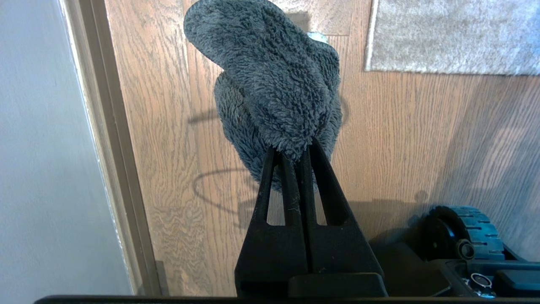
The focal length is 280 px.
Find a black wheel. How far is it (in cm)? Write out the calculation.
Pixel: (456, 225)
Edge pixels: (422, 232), (498, 233)
Apparent size = sqrt((498 - 422)^2 + (233 - 232)^2) = 76 px
Physical size ≈ 12.6 cm
Distance from the camera = focal length * physical size / apparent size = 280 * 12.6 / 76 = 46.4 cm
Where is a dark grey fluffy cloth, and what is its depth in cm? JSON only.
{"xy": [278, 81], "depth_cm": 11.5}
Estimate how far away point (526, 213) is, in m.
0.551
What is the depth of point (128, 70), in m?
0.440
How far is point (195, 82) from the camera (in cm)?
45.0
